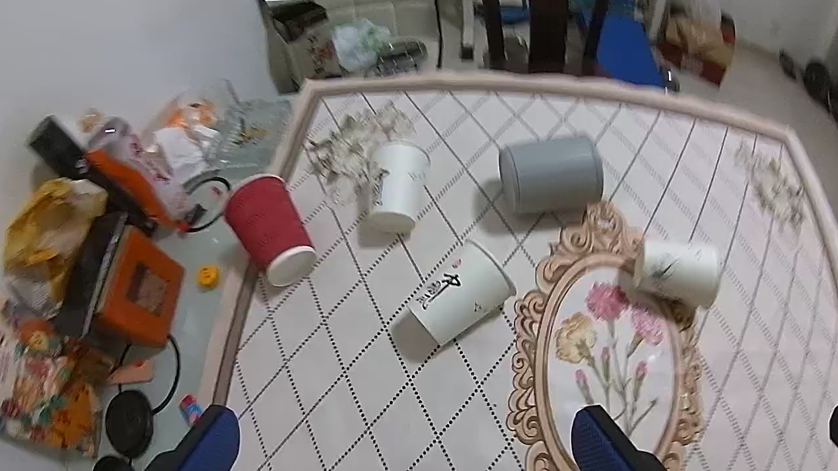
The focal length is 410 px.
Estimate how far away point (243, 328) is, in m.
0.436
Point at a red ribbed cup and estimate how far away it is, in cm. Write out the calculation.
Location: (267, 226)
Endpoints: (241, 246), (300, 216)
Size in pixels = √((300 − 241)² + (246 − 216)²) = 66 px
Real size ≈ 7.2 cm
Distance = focal length × real size ÷ size in pixels = 410 × 7.2 ÷ 66 = 44.7 cm
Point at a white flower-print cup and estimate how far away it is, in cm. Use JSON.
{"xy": [678, 269], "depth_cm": 32.9}
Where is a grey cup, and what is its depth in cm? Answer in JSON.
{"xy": [551, 171], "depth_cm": 37.8}
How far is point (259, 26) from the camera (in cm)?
82.8
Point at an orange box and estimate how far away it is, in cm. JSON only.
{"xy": [135, 291], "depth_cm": 39.5}
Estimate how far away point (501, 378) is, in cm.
37.2
